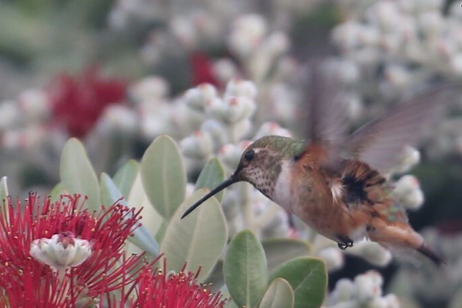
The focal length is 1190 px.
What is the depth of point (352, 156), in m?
0.375
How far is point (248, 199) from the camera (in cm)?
37.2
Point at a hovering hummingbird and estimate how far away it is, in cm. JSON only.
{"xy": [339, 171], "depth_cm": 37.2}
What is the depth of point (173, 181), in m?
0.335
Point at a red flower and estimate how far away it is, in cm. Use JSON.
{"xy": [51, 229], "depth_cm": 29.7}
